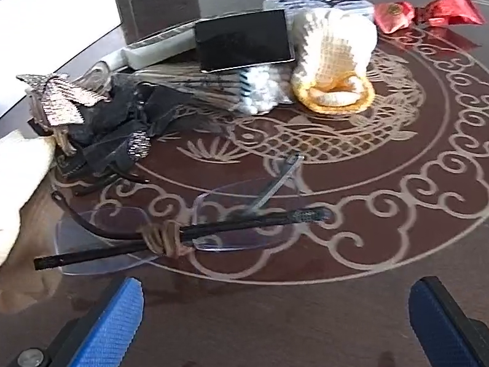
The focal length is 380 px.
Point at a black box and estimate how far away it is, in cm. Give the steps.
Position in the image: (245, 41)
Opposite edges: (196, 50), (289, 33)
Apparent size = √((289 − 196)² + (50 − 33)²) = 95 px
Actual size ≈ 5.8 cm
Depth = focal length × actual size / apparent size = 380 × 5.8 / 95 = 23.2 cm
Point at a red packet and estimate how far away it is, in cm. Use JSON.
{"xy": [432, 11], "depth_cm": 32.3}
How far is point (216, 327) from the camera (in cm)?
14.4
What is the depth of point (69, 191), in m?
0.21
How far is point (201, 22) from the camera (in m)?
0.21
